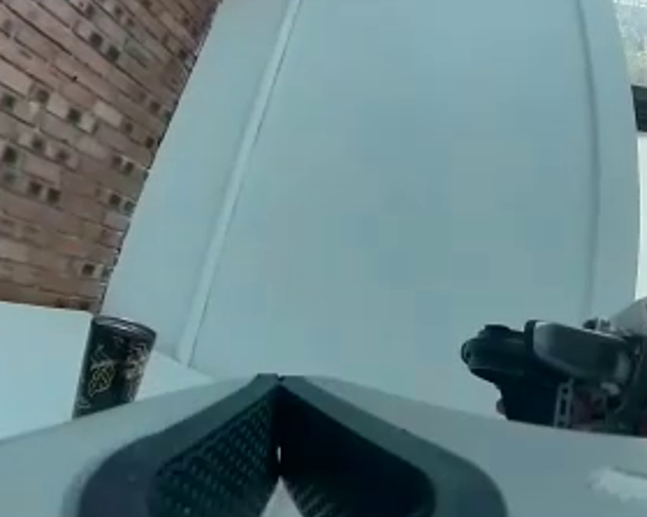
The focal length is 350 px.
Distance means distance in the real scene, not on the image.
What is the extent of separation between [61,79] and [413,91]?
962mm

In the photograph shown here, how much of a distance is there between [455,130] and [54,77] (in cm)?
106.0

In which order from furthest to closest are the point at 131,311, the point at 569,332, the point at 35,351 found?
the point at 131,311
the point at 35,351
the point at 569,332

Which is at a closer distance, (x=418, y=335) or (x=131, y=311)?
(x=418, y=335)

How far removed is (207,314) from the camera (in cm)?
91.1

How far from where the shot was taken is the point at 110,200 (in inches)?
38.37

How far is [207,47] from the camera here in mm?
1132

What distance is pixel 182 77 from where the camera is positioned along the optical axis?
1.105 metres

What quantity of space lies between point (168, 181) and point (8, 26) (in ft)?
2.147

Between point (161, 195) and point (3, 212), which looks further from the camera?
point (161, 195)

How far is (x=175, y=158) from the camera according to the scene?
106.3cm

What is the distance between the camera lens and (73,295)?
927 mm

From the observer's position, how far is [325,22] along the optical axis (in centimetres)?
98.2

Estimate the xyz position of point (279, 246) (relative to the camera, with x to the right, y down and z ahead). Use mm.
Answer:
(-111, -29, 888)

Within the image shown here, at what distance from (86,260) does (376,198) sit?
888 mm

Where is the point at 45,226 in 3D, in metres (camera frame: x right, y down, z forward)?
(-0.768, -0.070, 0.790)

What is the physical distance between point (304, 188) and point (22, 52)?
32.60 inches

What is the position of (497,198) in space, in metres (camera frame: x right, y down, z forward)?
(0.389, -0.125, 0.745)

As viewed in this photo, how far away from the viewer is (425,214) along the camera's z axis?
79.1 cm

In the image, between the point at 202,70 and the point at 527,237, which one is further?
the point at 202,70

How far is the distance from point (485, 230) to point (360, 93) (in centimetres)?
48.9

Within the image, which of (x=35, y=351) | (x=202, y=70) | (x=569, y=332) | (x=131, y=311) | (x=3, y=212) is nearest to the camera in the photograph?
(x=569, y=332)

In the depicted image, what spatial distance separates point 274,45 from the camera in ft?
3.304
